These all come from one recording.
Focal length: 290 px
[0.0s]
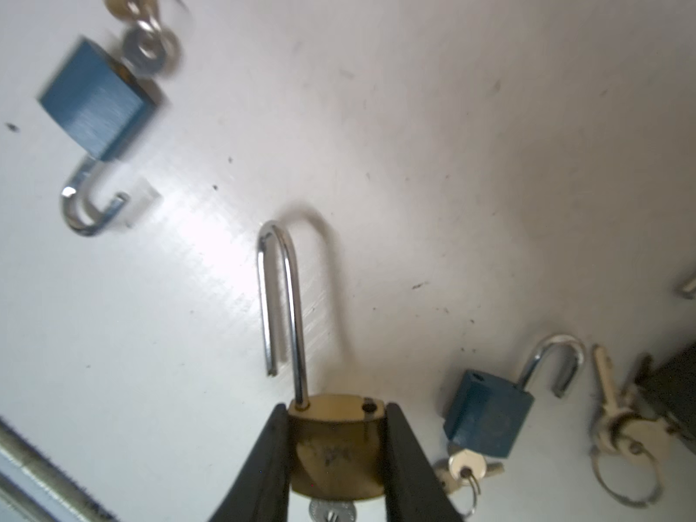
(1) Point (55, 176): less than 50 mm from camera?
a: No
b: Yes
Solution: a
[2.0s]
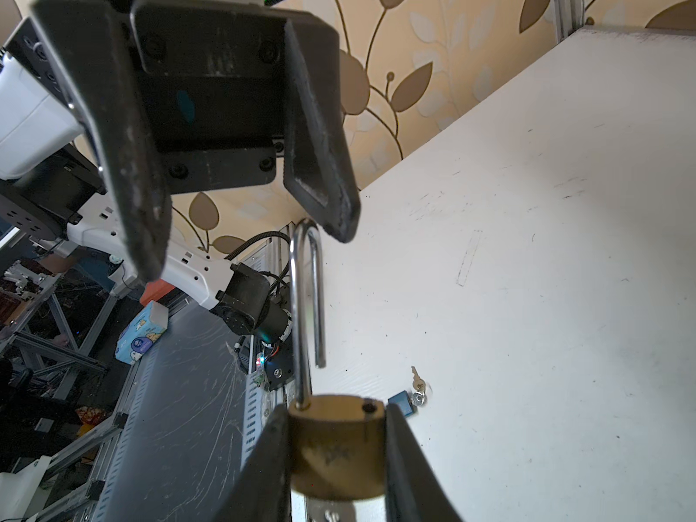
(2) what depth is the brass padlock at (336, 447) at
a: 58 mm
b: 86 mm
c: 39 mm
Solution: b
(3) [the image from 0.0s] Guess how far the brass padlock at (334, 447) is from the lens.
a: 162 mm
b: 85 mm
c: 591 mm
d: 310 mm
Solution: b
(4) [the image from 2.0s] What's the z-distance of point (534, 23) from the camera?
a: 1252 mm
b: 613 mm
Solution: b
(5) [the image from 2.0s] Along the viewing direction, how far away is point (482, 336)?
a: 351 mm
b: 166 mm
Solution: a
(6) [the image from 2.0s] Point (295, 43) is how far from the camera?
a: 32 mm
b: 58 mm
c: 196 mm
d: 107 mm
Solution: d
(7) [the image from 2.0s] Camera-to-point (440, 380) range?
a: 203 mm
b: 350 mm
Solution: b
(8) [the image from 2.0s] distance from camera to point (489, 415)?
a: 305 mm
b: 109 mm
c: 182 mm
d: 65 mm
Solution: a
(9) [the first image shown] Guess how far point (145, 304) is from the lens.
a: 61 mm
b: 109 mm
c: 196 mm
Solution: b
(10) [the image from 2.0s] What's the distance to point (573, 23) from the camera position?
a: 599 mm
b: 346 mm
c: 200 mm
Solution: a
